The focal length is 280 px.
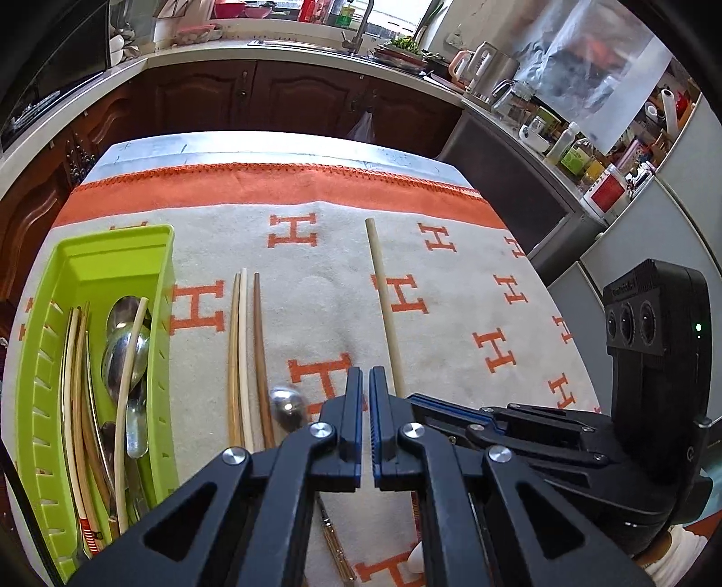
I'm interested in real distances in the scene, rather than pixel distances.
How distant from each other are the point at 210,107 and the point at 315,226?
2.400ft

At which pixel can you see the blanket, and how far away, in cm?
(316, 279), 22.8 cm

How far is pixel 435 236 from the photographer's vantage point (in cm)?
32.0

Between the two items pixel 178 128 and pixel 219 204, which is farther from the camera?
pixel 178 128

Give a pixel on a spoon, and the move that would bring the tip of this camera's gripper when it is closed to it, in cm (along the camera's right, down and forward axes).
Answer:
[286, 404], offset (-4.6, 2.7, 3.3)

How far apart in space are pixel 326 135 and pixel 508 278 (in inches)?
30.80

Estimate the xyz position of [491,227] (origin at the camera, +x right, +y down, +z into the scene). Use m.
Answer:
(0.211, -0.127, 0.396)

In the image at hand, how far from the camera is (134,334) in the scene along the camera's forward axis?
0.123m

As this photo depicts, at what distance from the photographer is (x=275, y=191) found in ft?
0.909

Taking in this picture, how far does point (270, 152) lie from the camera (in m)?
0.326

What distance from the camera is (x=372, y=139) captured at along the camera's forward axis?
2.794ft

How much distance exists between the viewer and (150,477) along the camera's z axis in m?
0.107

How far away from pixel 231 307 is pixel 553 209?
29.93 inches

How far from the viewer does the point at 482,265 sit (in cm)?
32.4

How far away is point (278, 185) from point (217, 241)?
10.9 cm

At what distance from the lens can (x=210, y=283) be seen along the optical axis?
194mm

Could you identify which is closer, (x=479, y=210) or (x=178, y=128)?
(x=479, y=210)

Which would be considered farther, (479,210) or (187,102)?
(187,102)

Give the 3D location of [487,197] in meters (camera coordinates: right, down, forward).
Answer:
(0.410, -0.350, 0.776)
